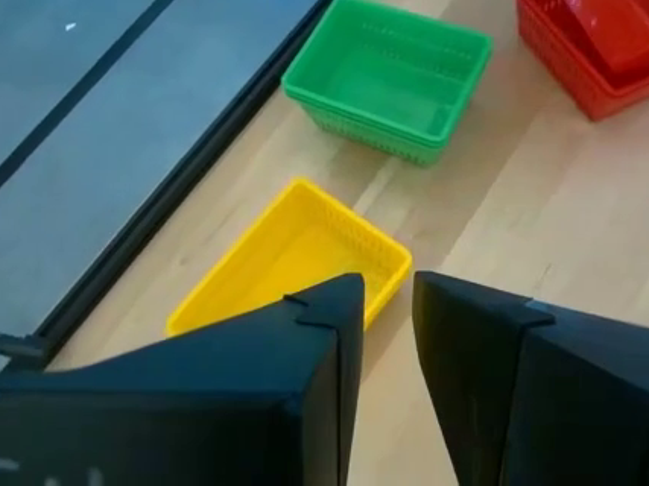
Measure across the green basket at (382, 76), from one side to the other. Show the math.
Physical size ≈ 12.6 cm
Edges: (359, 140), (405, 13)
Apparent size = √((405 − 359)² + (140 − 13)²) = 135 px
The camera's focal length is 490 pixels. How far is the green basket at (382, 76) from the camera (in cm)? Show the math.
Distance = focal length × physical size / apparent size = 490 × 12.6 / 135 = 45.7 cm
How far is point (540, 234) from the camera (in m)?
0.409
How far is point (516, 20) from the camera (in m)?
0.518
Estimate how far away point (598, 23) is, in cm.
41.3
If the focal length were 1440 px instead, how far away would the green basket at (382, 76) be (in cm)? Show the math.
Distance = focal length × physical size / apparent size = 1440 × 12.6 / 135 = 134.4 cm
